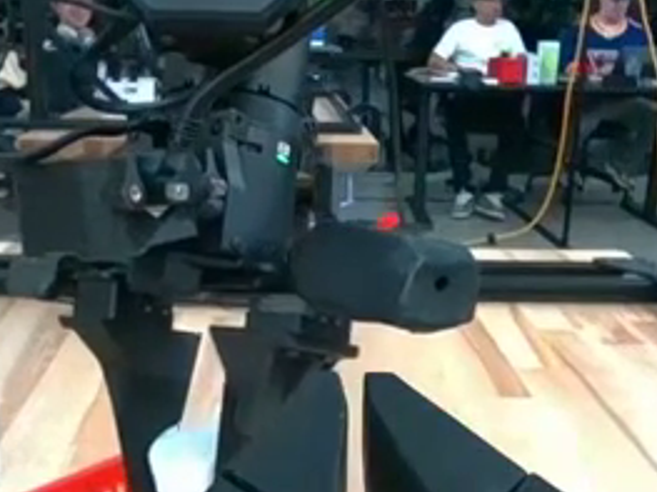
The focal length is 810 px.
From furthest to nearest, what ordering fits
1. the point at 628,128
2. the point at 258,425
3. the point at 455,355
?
the point at 628,128 → the point at 455,355 → the point at 258,425

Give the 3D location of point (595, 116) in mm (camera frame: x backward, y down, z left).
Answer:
(-4216, -653, -1344)

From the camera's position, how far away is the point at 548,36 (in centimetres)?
440.6

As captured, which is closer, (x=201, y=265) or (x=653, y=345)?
(x=201, y=265)

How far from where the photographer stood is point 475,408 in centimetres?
55.9

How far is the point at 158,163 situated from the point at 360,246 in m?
0.07

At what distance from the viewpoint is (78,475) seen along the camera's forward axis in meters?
0.35

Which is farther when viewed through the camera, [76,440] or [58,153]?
[76,440]

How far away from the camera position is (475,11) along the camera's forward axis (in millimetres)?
4012

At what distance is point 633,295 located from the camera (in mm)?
780

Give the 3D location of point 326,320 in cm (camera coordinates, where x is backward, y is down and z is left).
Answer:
(-28.0, 2.6, 0.1)

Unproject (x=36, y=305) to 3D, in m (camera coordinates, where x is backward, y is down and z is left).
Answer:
(-0.725, 0.055, 0.266)

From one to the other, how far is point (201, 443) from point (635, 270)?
61.5cm

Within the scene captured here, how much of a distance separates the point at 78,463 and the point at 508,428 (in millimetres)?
272

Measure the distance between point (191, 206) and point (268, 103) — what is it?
0.196 ft

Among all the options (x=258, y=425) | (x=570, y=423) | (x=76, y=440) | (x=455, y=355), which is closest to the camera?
(x=258, y=425)

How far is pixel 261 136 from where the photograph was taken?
0.30 metres

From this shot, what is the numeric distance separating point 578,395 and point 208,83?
1.338 ft

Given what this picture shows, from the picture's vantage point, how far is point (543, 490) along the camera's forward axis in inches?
2.82

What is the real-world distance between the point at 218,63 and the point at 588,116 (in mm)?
4202

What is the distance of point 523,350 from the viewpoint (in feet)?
2.16

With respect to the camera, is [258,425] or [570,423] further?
[570,423]

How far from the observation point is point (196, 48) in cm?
26.4
